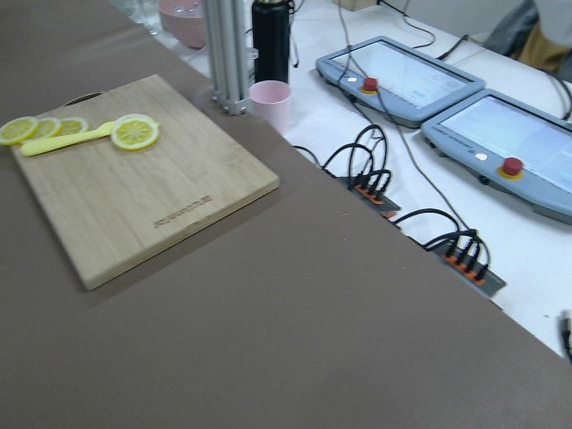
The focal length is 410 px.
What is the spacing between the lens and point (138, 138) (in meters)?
0.540

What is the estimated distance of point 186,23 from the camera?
910 millimetres

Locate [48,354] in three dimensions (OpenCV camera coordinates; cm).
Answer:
(-21.1, 12.5, 36.5)

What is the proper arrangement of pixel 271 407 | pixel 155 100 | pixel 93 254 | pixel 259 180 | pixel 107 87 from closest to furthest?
1. pixel 271 407
2. pixel 93 254
3. pixel 259 180
4. pixel 155 100
5. pixel 107 87

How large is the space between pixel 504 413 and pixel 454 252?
0.755 ft

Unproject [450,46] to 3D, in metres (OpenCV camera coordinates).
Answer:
(0.400, -0.411, 1.014)

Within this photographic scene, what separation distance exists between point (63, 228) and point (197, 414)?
9.88 inches

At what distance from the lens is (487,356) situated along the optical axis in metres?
0.361

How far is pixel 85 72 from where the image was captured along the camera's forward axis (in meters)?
0.714

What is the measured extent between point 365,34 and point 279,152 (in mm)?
675

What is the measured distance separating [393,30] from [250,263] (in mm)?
894

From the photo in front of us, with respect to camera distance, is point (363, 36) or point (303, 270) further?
point (363, 36)

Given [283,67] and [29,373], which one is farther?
[283,67]

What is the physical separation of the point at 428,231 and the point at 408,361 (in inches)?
10.69

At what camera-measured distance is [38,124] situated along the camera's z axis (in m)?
0.561

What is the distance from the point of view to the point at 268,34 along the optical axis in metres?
0.733

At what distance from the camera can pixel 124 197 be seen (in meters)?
0.476

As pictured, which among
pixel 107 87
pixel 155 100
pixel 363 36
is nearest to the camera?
pixel 155 100

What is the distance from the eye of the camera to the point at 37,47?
0.784 metres

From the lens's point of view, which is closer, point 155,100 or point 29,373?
point 29,373

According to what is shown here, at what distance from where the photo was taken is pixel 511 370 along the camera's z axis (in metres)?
0.352

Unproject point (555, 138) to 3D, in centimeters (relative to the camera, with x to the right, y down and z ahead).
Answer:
(45.9, -12.8, 70.4)

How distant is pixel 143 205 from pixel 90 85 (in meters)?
0.339
